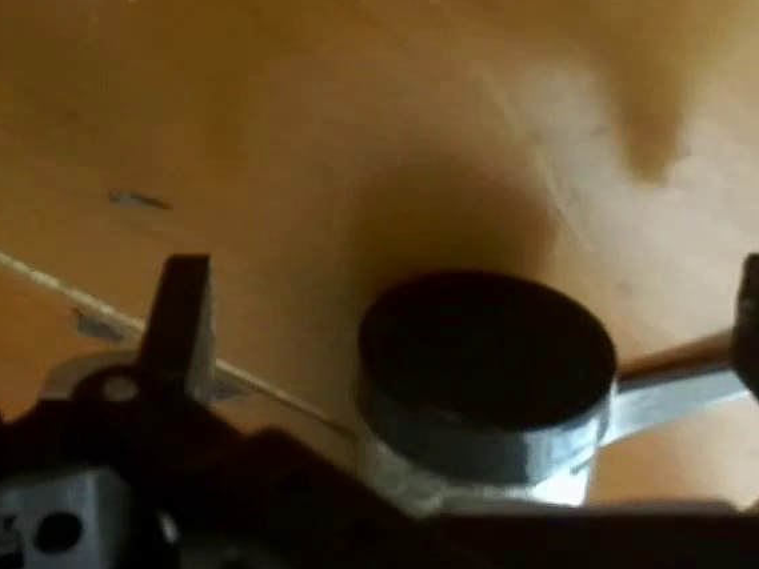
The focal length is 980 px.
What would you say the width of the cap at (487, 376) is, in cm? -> 4.2cm
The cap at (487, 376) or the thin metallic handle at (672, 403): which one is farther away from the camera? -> the thin metallic handle
